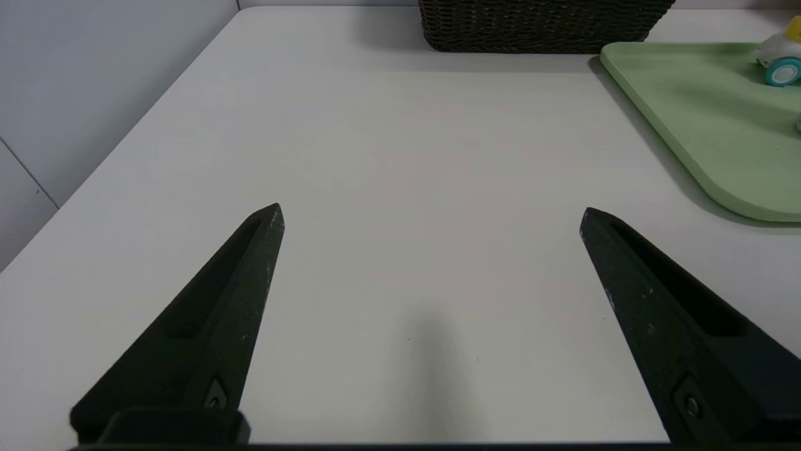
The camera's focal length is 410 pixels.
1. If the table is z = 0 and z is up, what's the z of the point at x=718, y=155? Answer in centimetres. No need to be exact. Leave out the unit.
0
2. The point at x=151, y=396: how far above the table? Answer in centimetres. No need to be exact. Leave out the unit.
11
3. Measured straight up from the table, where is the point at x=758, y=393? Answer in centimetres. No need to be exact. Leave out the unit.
11
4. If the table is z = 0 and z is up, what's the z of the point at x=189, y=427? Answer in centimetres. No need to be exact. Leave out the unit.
12
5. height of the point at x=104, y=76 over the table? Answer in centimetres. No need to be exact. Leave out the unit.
4
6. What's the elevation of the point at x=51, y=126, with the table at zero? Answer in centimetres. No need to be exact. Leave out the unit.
3
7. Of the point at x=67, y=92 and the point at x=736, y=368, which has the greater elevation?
point at x=736, y=368
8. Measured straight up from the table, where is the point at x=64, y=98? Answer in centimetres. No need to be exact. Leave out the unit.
4
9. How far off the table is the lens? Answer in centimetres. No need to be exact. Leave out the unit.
18
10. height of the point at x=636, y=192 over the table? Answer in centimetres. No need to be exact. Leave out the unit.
0
